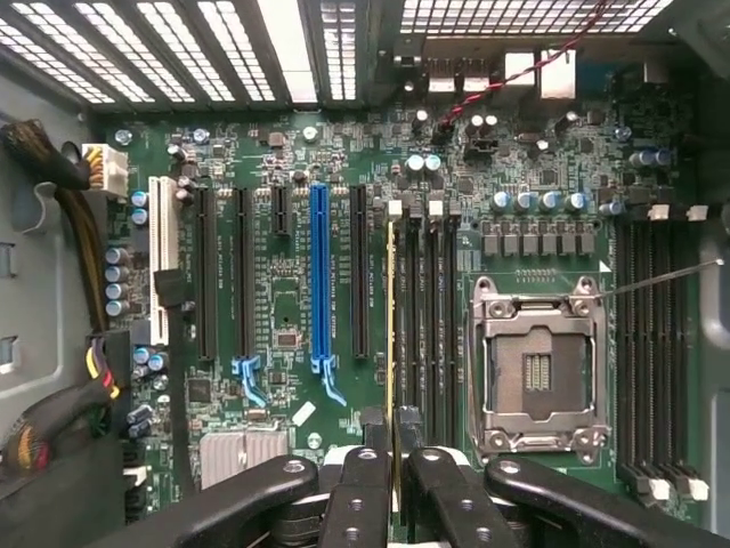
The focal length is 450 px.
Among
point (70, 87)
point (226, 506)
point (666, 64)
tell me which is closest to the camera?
point (226, 506)

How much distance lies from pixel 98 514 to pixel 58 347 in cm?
7.8

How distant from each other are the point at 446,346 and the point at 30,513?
0.613 ft

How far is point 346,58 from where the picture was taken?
187 millimetres

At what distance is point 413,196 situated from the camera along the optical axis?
0.780ft

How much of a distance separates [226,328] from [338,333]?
0.196 ft

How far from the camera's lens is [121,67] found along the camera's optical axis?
0.624ft

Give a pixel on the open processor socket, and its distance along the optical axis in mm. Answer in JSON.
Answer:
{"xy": [537, 365], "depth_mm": 240}

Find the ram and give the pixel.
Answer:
[391, 341]

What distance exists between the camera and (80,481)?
18.3 centimetres

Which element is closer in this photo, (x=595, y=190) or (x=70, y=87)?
(x=70, y=87)

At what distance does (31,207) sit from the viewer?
0.193 metres

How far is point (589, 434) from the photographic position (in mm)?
236

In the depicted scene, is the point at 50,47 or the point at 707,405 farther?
the point at 707,405

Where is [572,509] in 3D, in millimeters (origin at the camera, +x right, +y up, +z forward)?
(41, -45, 87)

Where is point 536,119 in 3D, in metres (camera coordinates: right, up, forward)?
(0.093, 0.086, 0.240)

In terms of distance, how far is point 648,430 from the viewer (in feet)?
0.784

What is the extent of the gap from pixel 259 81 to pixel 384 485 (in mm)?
183

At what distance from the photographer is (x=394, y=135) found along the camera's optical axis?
0.790 ft
